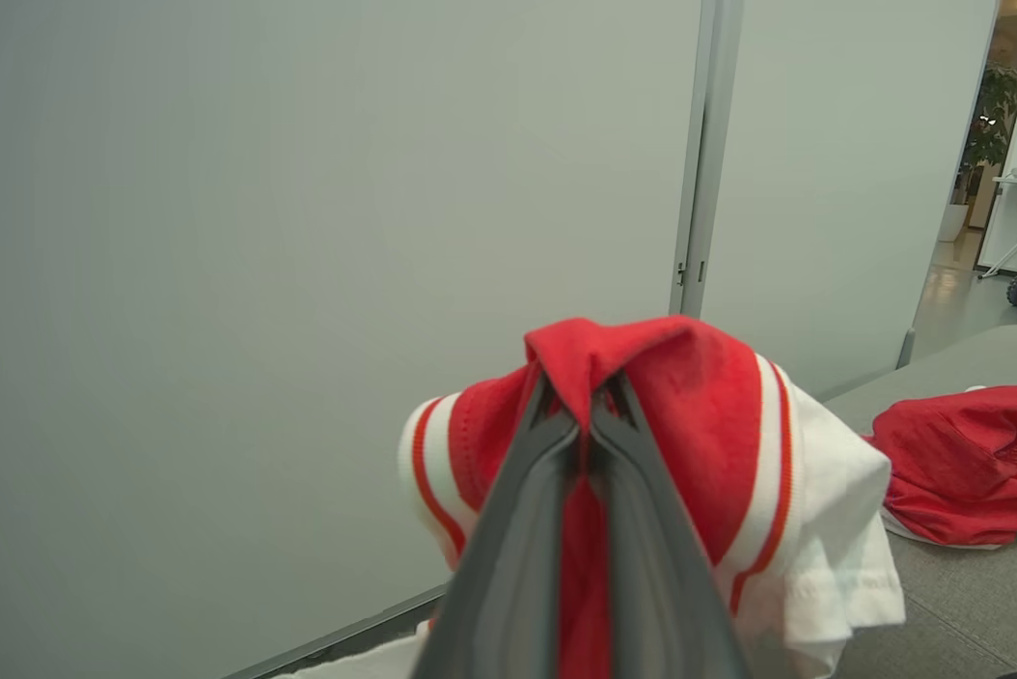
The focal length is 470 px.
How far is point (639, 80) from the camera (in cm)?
58.9
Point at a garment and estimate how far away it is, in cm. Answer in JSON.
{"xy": [965, 500], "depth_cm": 38.2}
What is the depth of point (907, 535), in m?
0.40
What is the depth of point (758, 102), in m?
0.72
